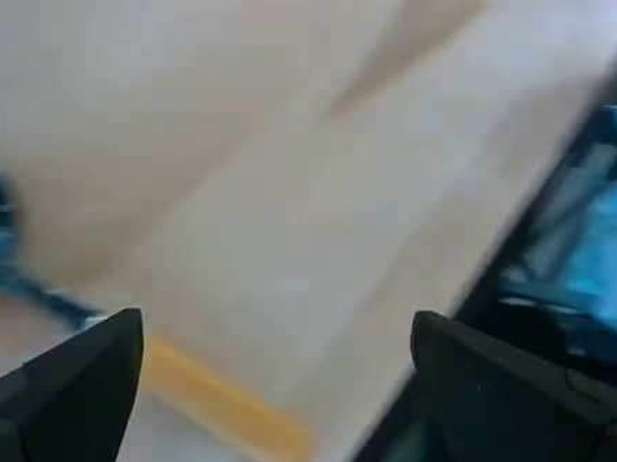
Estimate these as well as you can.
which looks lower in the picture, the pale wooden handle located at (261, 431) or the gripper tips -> the pale wooden handle located at (261, 431)
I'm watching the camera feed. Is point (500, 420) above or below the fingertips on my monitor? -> below
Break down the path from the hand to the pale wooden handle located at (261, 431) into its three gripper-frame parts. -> left by 0.1 in / down by 2.7 in / forward by 1.8 in
